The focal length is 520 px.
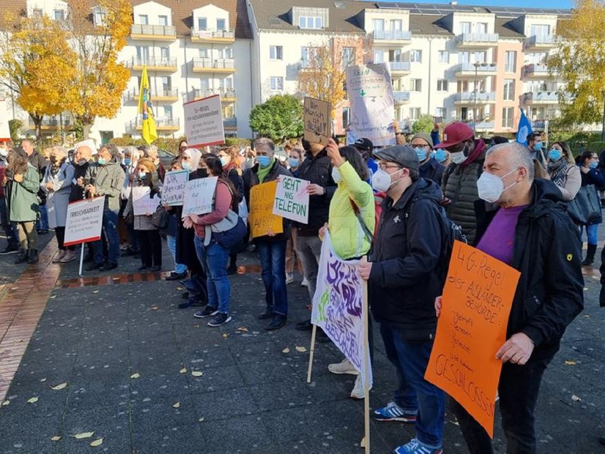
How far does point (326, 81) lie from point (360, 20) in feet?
33.1

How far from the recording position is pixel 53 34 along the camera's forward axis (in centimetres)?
3295

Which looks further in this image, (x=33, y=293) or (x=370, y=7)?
(x=370, y=7)

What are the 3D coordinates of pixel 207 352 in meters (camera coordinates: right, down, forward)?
(-0.95, 1.25, 5.21)

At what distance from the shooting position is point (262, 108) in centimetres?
4272

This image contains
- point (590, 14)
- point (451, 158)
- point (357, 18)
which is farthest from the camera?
point (357, 18)

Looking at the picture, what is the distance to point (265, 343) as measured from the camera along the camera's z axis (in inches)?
213

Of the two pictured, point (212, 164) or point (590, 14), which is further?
point (590, 14)

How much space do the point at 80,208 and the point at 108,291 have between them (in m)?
1.87

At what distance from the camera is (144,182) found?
8.78 m

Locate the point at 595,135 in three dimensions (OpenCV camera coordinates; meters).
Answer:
(20.32, -6.32, 36.04)

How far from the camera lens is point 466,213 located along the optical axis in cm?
493

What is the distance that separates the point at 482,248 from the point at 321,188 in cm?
265

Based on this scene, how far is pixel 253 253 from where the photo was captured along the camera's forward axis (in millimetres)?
10173

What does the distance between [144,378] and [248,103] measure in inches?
1901

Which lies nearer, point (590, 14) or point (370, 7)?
point (590, 14)

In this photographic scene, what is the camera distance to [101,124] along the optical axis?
4722 centimetres

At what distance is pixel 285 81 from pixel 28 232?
4279 centimetres

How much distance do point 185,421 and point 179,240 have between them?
340cm

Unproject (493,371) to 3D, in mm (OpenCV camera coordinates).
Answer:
(935, 706, 2551)

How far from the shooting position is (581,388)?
4.27m

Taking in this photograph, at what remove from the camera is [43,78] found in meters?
32.3

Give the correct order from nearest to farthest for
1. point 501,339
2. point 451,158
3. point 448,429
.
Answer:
point 501,339
point 448,429
point 451,158
